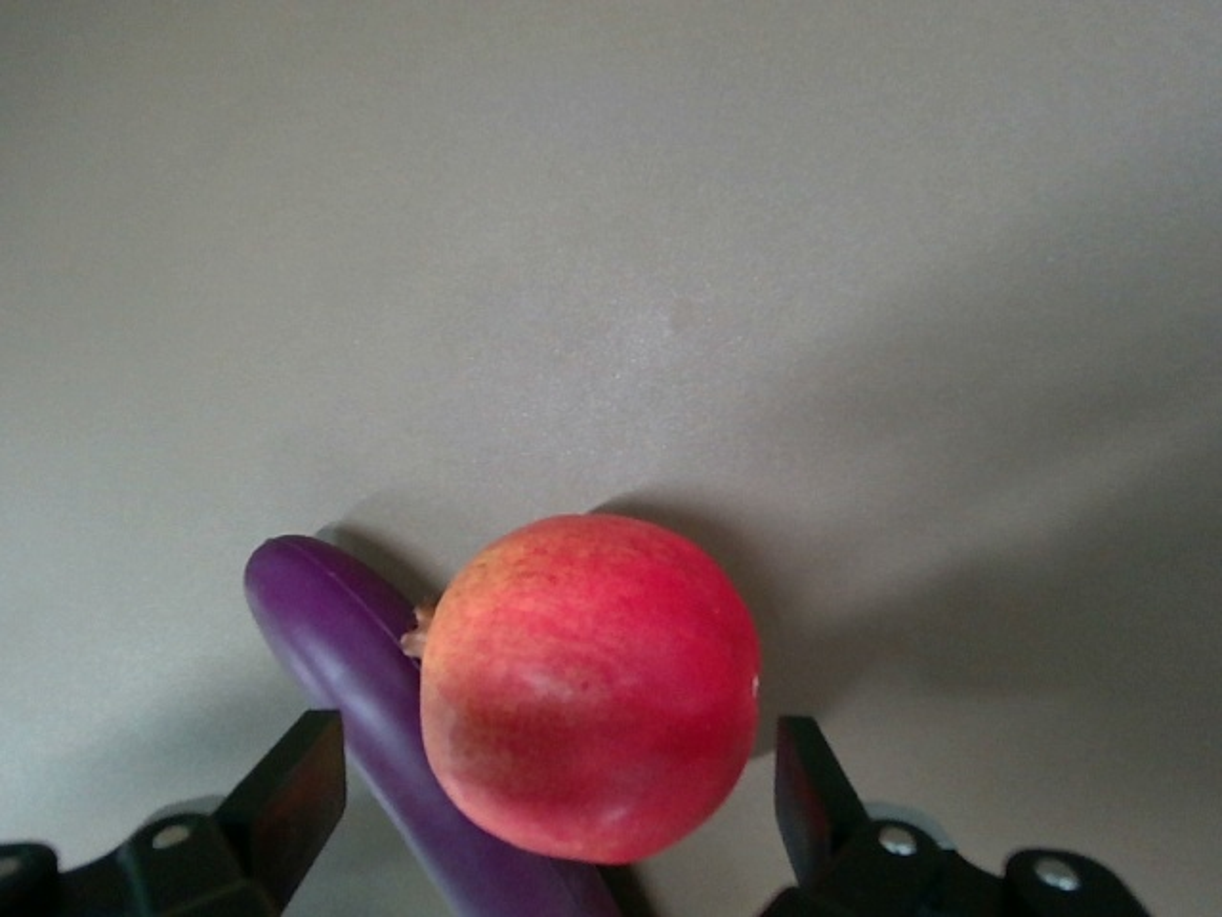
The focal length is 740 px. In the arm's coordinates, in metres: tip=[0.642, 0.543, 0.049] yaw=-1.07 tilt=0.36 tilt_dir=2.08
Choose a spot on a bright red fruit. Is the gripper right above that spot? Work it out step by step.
Bright red fruit: pixel (592, 669)
Where the gripper would land: (567, 730)
Error right in the picture ≈ 0.012 m
Error up in the picture ≈ 0.023 m
Picture right, in the arm's axes = (cos(yaw), sin(yaw)) = (cos(-1.07), sin(-1.07)) = (0.480, -0.877)
Picture up, in the arm's axes = (-sin(yaw), cos(yaw)) = (0.877, 0.480)
Move = error right × picture right + error up × picture up = 0.012 × (0.480, -0.877) + 0.023 × (0.877, 0.480) = (0.026, 0.001) m
New position = tip + move = (0.642, 0.543) + (0.026, 0.001) = (0.668, 0.544) m
Length of the move = √(0.026² + 0.001²) = 0.026 m
Lined up (within 0.02 m)? 0.026 ≥ 0.02, so no
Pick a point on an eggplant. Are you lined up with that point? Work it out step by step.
Eggplant: pixel (333, 619)
Where the gripper would land: (567, 730)
Error right in the picture ≈ -0.077 m
Error up in the picture ≈ 0.013 m
Picture right, in the arm's axes = (cos(yaw), sin(yaw)) = (cos(-1.07), sin(-1.07)) = (0.480, -0.877)
Picture up, in the arm's axes = (-sin(yaw), cos(yaw)) = (0.877, 0.480)
Move = error right × picture right + error up × picture up = -0.077 × (0.480, -0.877) + 0.013 × (0.877, 0.480) = (-0.026, 0.074) m
New position = tip + move = (0.642, 0.543) + (-0.026, 0.074) = (0.616, 0.617) m
Length of the move = √((-0.026)² + 0.074²) = 0.078 m
Lined up (within 0.02 m)? 0.078 ≥ 0.02, so no
